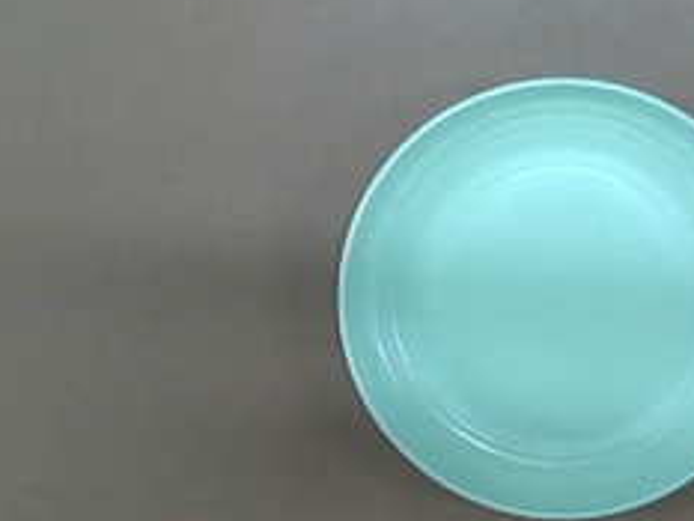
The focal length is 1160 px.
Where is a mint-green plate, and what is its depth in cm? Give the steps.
Location: (564, 263)
Edge pixels: (564, 81), (564, 516)
Apparent size = 516 - 81 = 435 px
True size ≈ 19.6 cm
Depth = focal length * true size / apparent size = 1160 * 19.6 / 435 = 52.3 cm
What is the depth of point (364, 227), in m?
0.512
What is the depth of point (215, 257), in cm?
53.7
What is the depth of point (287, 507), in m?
0.549
